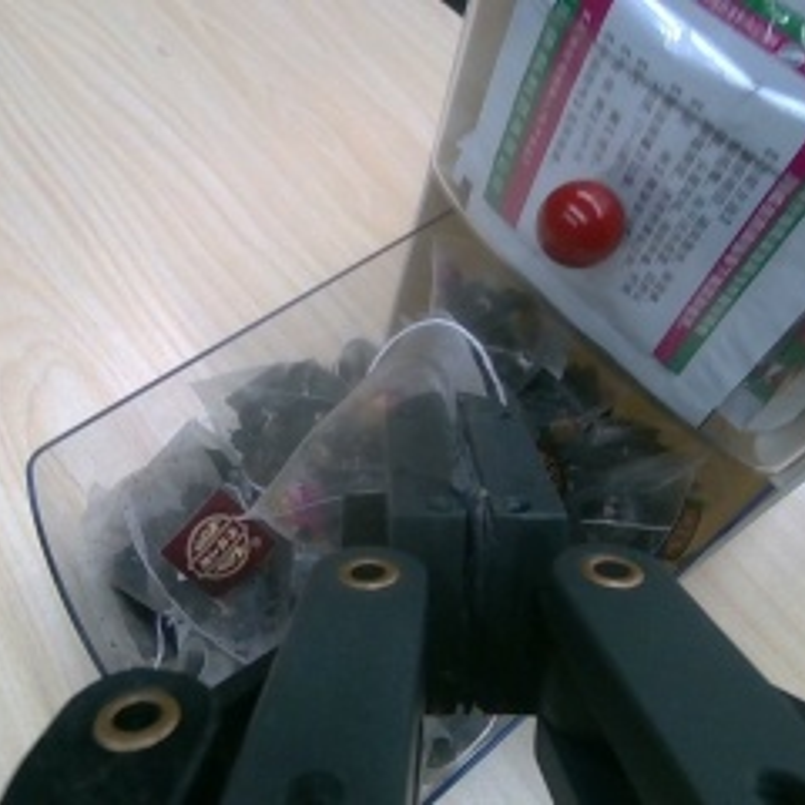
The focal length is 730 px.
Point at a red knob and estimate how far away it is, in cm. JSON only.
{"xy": [581, 223], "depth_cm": 14.2}
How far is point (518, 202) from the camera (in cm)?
16.8
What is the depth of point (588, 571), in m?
0.074
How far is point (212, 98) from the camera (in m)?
0.379
